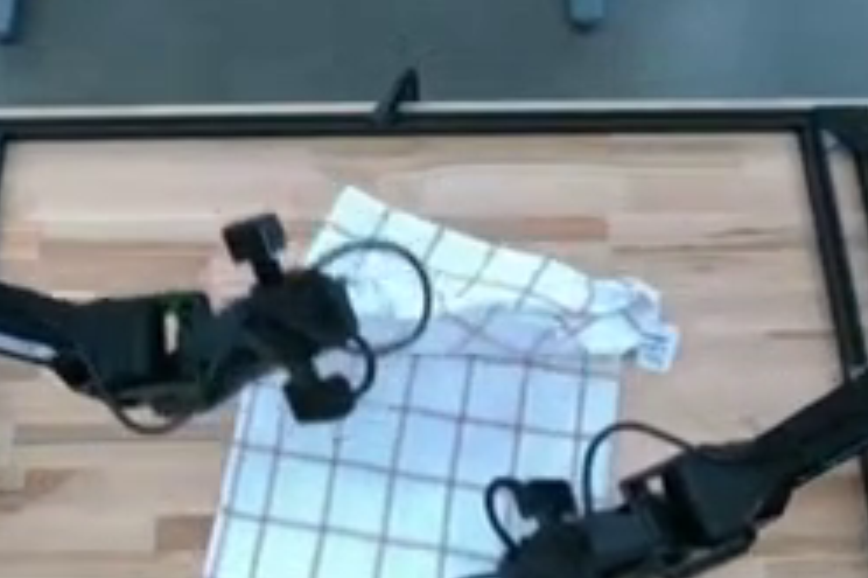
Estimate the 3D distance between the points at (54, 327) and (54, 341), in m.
0.010
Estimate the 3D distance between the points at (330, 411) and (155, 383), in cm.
17.9
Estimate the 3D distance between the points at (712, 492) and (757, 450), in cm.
4.6
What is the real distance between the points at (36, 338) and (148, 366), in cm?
8.5
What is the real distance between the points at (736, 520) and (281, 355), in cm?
33.6
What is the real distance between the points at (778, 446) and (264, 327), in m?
0.362
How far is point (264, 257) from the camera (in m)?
0.914
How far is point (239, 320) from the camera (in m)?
0.787
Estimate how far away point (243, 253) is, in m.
0.926
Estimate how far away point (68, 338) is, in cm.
77.3
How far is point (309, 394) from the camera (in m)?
0.946
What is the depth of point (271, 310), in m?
0.809
